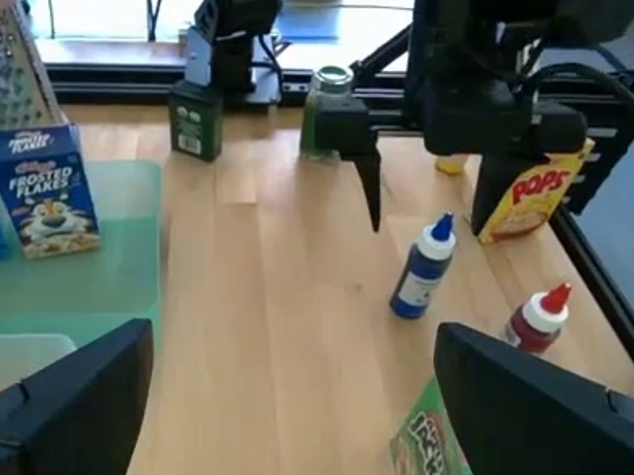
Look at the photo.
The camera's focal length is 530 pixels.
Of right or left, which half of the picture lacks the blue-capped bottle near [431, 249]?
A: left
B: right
A
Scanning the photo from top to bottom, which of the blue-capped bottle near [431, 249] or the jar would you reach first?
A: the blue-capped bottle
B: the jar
B
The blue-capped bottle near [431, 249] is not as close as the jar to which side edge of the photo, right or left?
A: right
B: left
B
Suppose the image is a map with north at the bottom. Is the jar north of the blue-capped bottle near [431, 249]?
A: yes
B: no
B
